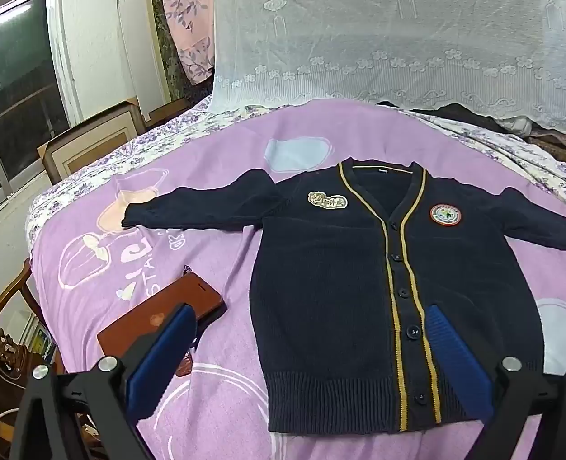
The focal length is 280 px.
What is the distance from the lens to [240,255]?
1.195ft

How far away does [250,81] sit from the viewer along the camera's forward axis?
95.3 centimetres

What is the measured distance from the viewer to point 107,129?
4.222ft

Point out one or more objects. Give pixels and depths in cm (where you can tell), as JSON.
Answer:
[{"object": "purple bedsheet", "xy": [528, 266], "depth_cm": 26.6}, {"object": "window", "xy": [2, 112]}, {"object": "white lace net", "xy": [426, 22]}, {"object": "reddish-brown phone case", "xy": [160, 316]}, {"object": "small navy cardigan", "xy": [327, 293], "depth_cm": 29.3}]

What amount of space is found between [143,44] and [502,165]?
1829 mm

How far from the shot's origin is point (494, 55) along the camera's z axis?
48.3 centimetres

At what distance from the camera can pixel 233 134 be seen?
0.728 meters

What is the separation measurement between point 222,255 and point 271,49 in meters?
0.850

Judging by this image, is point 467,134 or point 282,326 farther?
point 467,134

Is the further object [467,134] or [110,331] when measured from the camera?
[467,134]

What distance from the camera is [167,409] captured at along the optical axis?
0.213 metres

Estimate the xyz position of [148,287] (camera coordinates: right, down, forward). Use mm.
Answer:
(-180, 76, 334)

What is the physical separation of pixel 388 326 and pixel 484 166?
1.472 ft

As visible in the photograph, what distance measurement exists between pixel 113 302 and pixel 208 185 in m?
0.298

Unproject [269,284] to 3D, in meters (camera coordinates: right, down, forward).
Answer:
(-0.015, 0.061, 0.309)

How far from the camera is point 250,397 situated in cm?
22.1

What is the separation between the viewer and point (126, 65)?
4.066 feet

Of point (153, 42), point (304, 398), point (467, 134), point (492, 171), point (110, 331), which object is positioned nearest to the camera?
point (304, 398)
